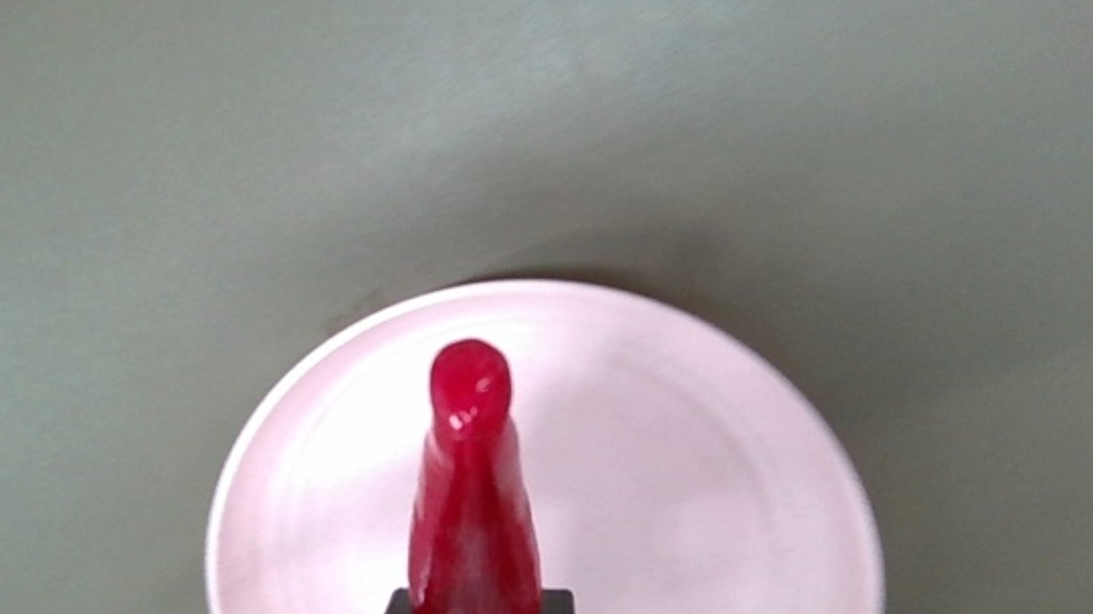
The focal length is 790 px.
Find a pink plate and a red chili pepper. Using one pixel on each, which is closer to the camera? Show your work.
Pink plate: at (700, 507), depth ≈ 23.9 cm
Red chili pepper: at (475, 572), depth ≈ 13.0 cm
Compare the depths: 13.0 < 23.9
Closer: red chili pepper
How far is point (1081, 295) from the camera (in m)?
0.220
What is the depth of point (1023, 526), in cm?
23.9
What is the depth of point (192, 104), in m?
0.226
